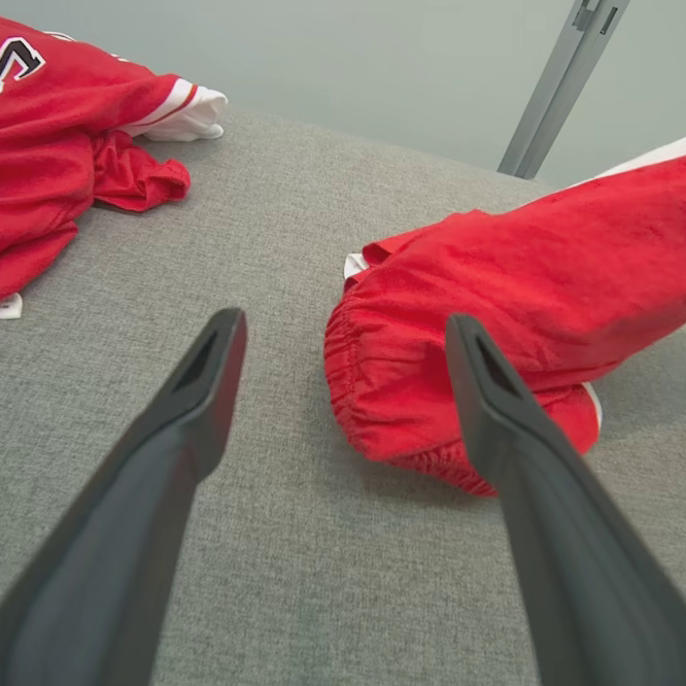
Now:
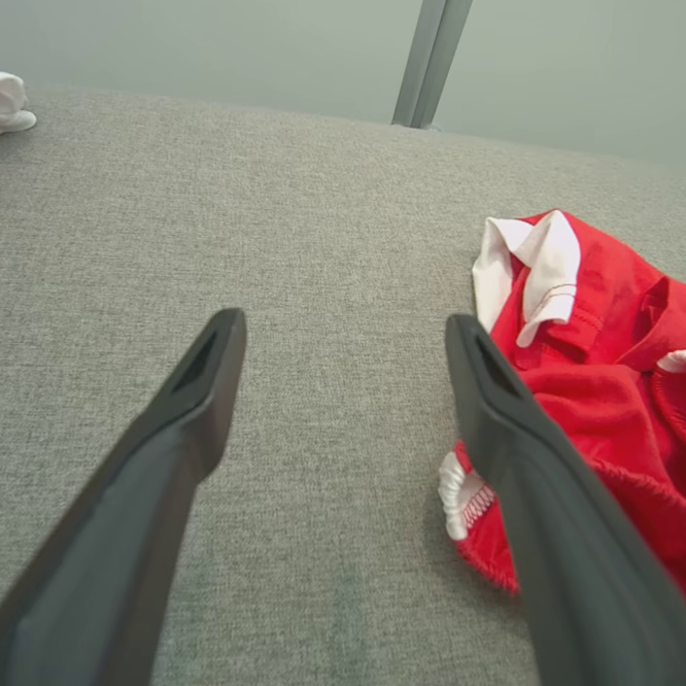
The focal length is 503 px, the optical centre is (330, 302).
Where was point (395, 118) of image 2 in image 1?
[500, 171]
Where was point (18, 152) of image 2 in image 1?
[211, 156]
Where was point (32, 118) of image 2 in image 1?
[220, 130]
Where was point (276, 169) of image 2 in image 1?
[415, 200]
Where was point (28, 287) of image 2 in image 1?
[227, 263]
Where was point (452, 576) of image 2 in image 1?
hidden
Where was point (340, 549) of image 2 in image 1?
[471, 510]
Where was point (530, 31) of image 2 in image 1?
[645, 106]
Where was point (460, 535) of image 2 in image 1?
hidden
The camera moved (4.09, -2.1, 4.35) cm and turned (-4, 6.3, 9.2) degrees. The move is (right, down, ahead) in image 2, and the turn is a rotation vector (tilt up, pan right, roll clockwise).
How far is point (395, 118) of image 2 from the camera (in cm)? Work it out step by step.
Same point in image 1: (500, 171)
Lens distortion: small
Without the rotation = (500, 171) rotated by (4, -6.3, -9.2) degrees = (418, 116)
Shift in x = 418 − 395 = 23 px
Pixels from centre = 418 − 330 = 88 px
Depth = (focal length × move right − pixels from centre × move ahead) / shift = (503 × 4.09 − 88 × 4.35) / 23 = (2057.27 − 382.8) / 23 = 1674.47 / 23 = 72.8 cm
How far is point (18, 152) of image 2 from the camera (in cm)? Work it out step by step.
Same point in image 1: (211, 156)
Lens distortion: small
Without the rotation = (211, 156) rotated by (4, -6.3, -9.2) degrees = (121, 138)
Shift in x = 121 − 18 = 103 px
Pixels from centre = 121 − 330 = -209 px
Depth = (focal length × move right − pixels from centre × move ahead) / shift = (503 × 4.09 − (-209) × 4.35) / 103 = (2057.27 − (-909.15)) / 103 = 2966.42 / 103 = 28.8 cm
